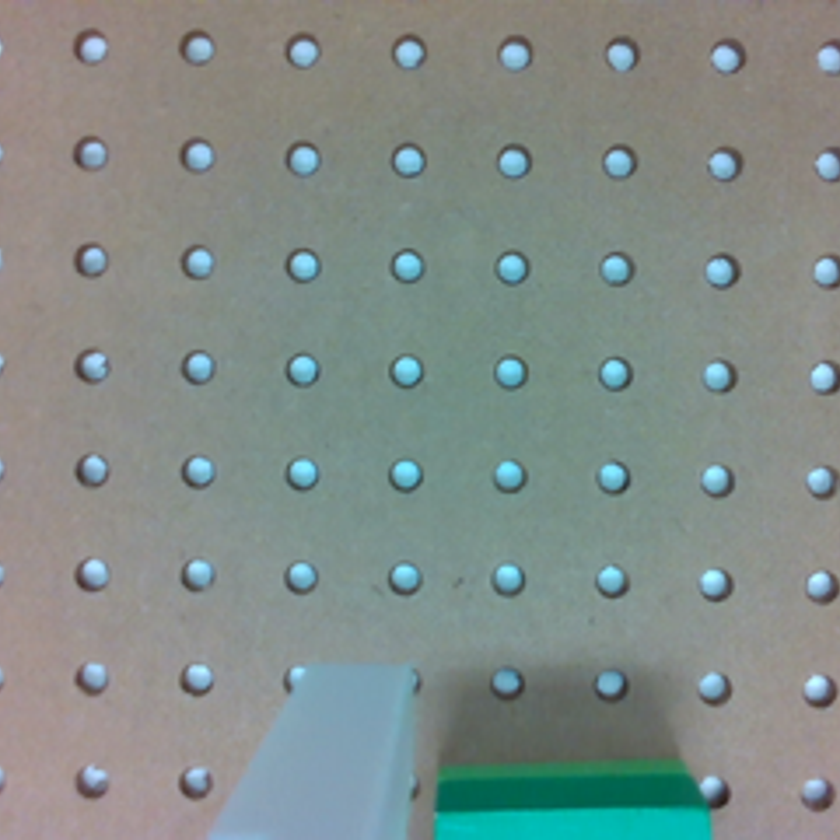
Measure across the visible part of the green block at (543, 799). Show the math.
Real size ≈ 5.8 cm
Edge pixels: (439, 799), (701, 799)
Size in pixels = 701 - 439 = 262 px
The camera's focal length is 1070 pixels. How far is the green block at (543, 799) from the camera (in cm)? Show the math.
Depth = focal length × real size / size in pixels = 1070 × 5.8 / 262 = 23.7 cm
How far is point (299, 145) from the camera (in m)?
0.259
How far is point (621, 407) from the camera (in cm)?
26.1
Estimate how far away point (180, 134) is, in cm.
25.9
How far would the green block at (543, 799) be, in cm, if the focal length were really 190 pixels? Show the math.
Depth = focal length × real size / size in pixels = 190 × 5.8 / 262 = 4.2 cm
